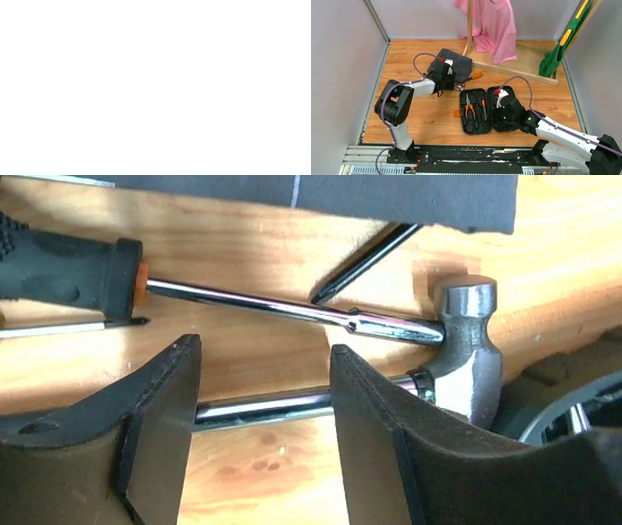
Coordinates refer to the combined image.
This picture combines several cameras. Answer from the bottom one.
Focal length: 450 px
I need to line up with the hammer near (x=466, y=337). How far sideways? Right 67 mm
